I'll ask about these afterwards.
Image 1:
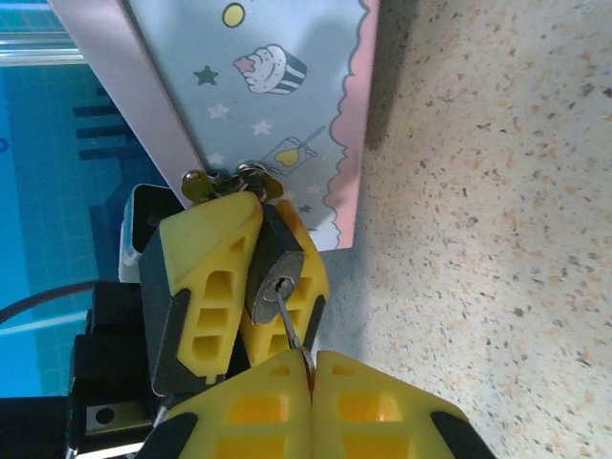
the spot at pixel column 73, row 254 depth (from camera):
668mm.
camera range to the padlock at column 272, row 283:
121mm.
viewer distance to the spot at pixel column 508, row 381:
140mm.
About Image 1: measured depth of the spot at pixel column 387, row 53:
184mm.
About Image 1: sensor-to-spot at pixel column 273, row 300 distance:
125mm.
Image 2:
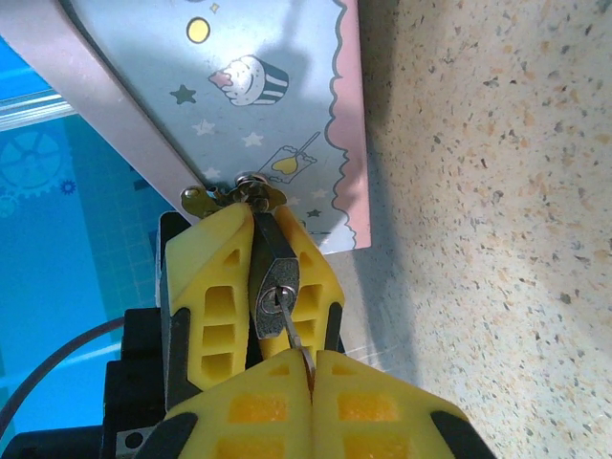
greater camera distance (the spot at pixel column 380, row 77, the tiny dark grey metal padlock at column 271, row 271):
The spot at pixel column 380, row 77.
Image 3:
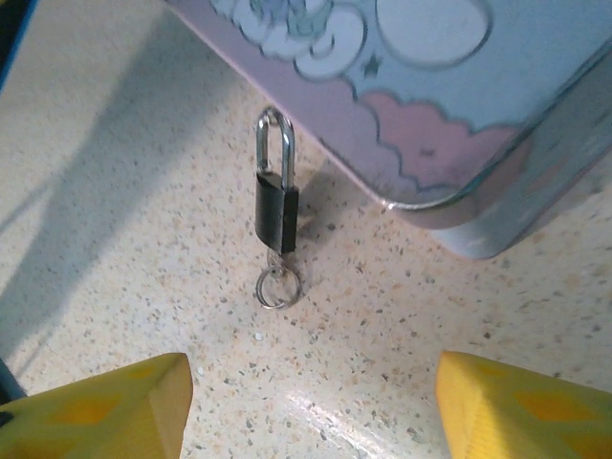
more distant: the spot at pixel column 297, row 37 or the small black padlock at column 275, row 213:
The small black padlock at column 275, row 213.
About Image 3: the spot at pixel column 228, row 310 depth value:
193mm.
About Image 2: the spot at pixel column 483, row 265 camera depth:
143mm.
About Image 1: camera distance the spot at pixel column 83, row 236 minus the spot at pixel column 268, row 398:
605mm.
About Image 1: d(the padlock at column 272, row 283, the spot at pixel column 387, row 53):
133mm.
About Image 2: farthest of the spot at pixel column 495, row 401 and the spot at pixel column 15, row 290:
The spot at pixel column 15, row 290.
